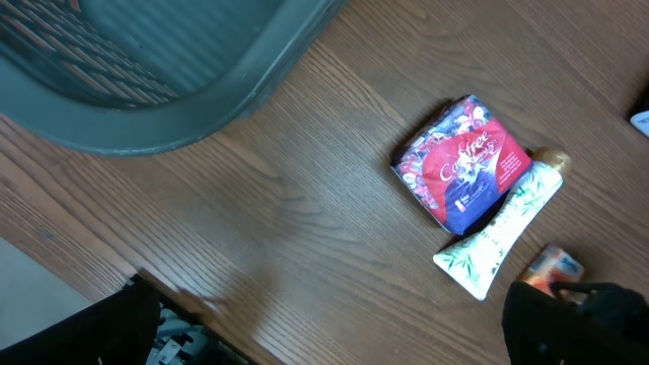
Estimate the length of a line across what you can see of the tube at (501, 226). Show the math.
Actual span ≈ 21.6 cm
Edges: (456, 280), (564, 153)
Apparent span = sqrt((564 - 456)^2 + (280 - 153)^2) = 167 px
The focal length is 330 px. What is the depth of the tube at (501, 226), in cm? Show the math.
Depth = focal length * actual span / apparent span = 330 * 21.6 / 167 = 42.7 cm
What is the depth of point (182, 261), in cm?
40.3
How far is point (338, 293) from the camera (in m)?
0.43
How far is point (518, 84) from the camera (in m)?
0.45
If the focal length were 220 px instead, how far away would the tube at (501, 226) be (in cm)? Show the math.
Depth = focal length * actual span / apparent span = 220 * 21.6 / 167 = 28.5 cm
